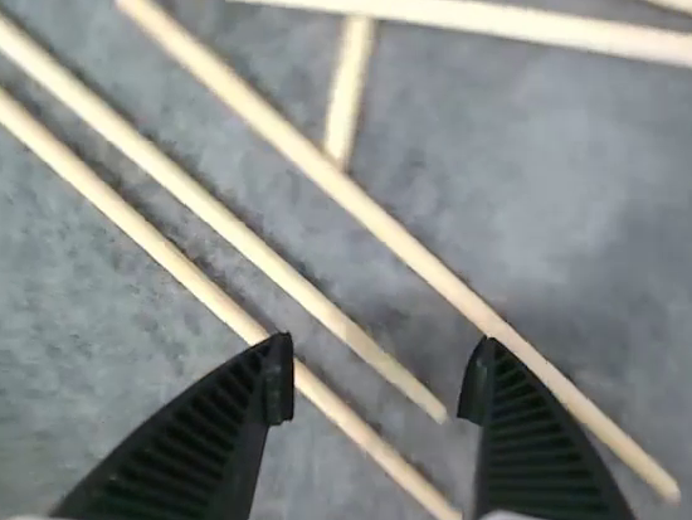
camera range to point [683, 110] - 0.13 metres
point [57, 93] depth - 0.13 metres
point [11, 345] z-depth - 0.16 metres
